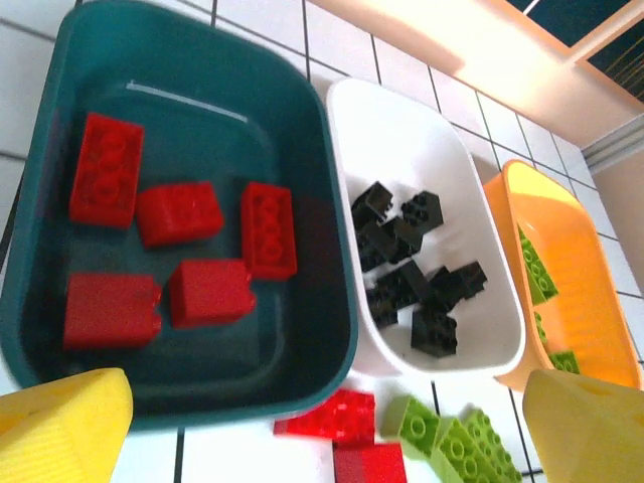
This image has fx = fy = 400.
how far r the fingers from the white plastic tray at (403,132) Around 33.8 cm.
Need the left-right offset of the dark teal plastic tray at (192,132) wrt the fingertips. Left: 9.8 cm.
Along the approach axis only, how far from the fingertips to the dark teal plastic tray at (192,132)? Around 23.4 cm.
vertical distance from gripper axis to the dark teal plastic tray at (192,132) (end-effector frame)? Up: 1.5 cm.
